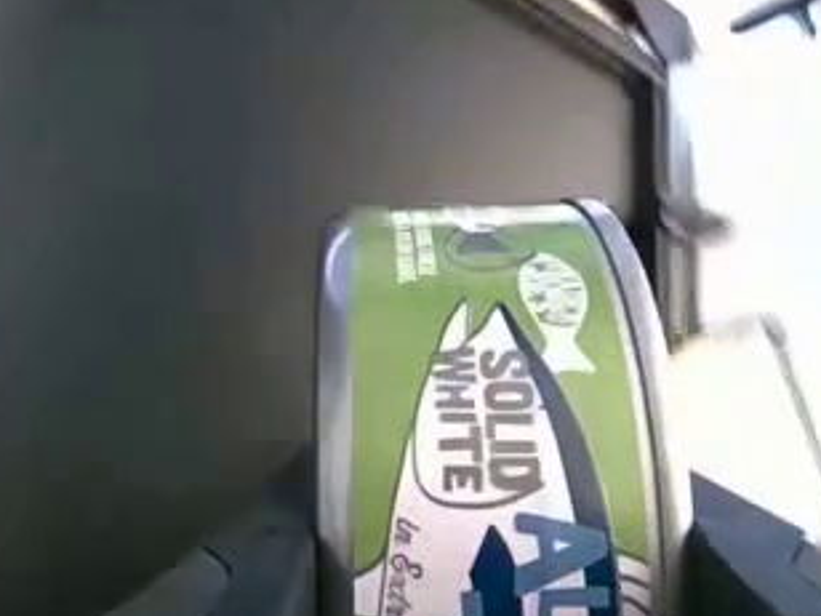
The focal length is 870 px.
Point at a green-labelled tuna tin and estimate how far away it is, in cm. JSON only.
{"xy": [505, 497], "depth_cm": 7.7}
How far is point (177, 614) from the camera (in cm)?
6.3
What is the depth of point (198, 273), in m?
0.40
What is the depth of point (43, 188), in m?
0.36
